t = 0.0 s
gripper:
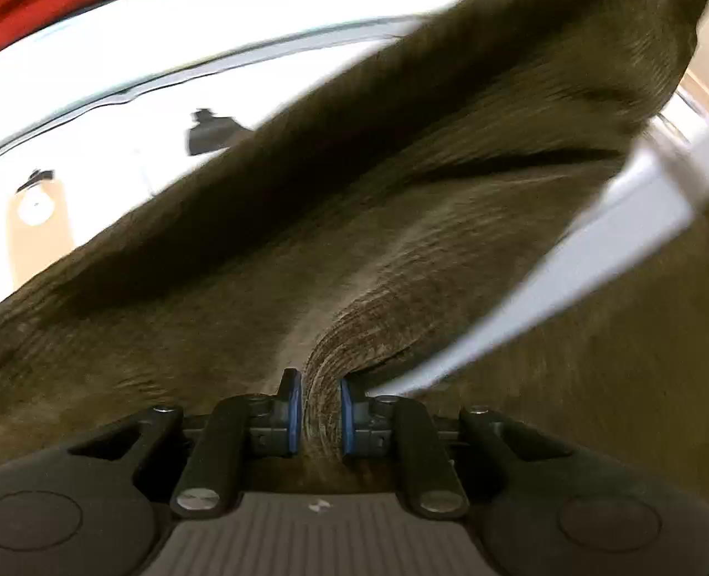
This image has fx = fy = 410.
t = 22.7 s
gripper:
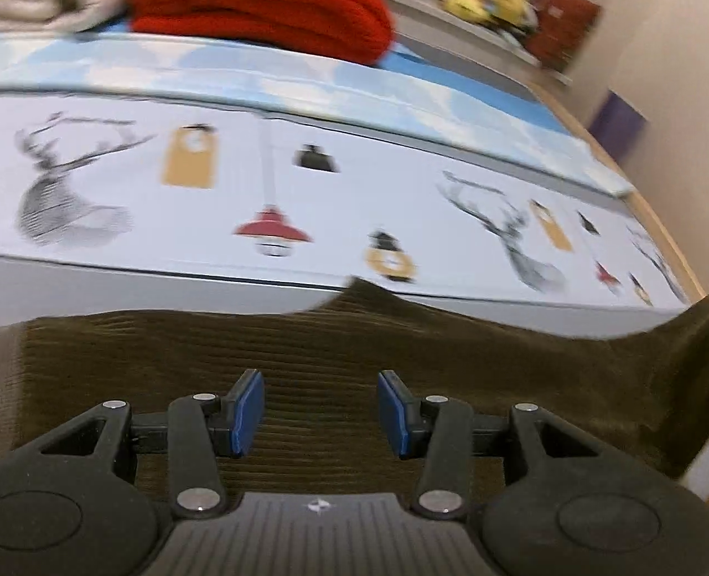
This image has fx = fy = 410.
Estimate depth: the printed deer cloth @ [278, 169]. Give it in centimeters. 49.5 centimeters
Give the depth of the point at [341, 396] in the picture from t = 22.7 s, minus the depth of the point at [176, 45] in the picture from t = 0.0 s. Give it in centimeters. -6.7 centimeters
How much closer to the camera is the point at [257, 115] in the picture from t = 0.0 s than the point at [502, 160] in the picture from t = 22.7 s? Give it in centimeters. 46.4 centimeters
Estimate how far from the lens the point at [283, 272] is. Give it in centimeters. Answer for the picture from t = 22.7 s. 39.6 centimeters
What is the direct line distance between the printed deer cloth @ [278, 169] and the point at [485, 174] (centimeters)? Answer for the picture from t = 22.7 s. 40.5 centimeters
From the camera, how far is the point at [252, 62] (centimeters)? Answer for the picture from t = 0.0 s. 37.3 centimeters
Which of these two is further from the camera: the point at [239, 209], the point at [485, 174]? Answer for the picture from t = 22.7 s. the point at [485, 174]
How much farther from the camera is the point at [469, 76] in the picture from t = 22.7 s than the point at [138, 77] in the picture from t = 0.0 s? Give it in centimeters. 80.9 centimeters
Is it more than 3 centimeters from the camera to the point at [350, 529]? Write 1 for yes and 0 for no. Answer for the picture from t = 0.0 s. 1
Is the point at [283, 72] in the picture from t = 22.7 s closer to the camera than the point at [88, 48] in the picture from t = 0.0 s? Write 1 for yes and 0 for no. 0
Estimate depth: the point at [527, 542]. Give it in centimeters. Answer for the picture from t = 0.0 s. 4.9 centimeters
